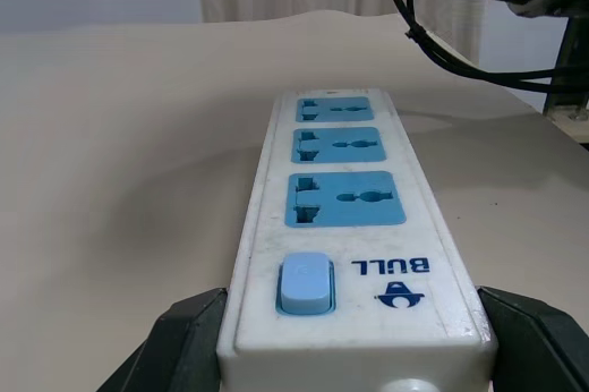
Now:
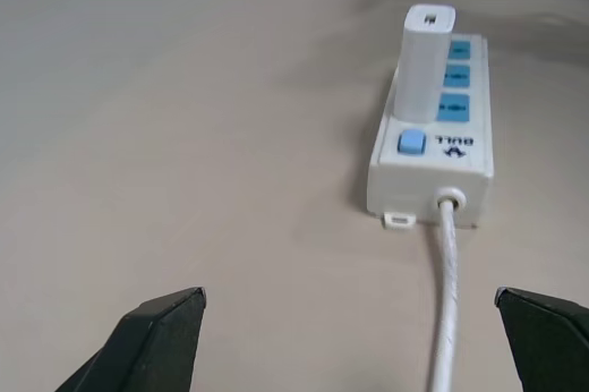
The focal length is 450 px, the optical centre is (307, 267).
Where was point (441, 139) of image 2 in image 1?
[364, 267]
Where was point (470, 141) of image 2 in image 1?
[422, 262]
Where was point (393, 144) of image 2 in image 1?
[267, 292]
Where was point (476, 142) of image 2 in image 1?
[434, 263]
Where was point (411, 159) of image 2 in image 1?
[312, 330]
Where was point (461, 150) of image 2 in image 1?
[411, 286]
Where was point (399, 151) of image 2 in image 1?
[281, 310]
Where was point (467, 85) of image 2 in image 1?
[382, 156]
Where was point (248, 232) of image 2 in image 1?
out of view
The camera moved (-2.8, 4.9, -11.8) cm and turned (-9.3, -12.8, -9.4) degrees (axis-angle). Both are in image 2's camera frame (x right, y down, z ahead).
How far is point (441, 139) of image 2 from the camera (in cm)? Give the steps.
Same point in image 1: (364, 267)
Lens distortion: small
Corrected for the turn = (364, 267) rotated by (9.3, 12.8, 9.4) degrees = (477, 210)
Shift in y = 210 - 139 = 71 px
Pixels from centre = 210 - 267 = -57 px
Depth = (focal length · move down - pixels from centre · move ahead) / shift = (450 · 4.9 - (-57) · (-11.8)) / 71 = (2205 - 672.6) / 71 = 1532.4 / 71 = 21.6 cm
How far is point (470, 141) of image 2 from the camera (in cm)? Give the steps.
Same point in image 1: (422, 262)
Lens distortion: small
Corrected for the turn = (422, 262) rotated by (9.3, 12.8, 9.4) degrees = (545, 214)
Shift in x = 545 - 470 = 75 px
Pixels from centre = 545 - 307 = 238 px
Depth = (focal length · move right - pixels from centre · move ahead) / shift = (450 · (-2.8) - 238 · (-11.8)) / 75 = (-1260 - (-2808.4)) / 75 = 1548.4 / 75 = 20.6 cm
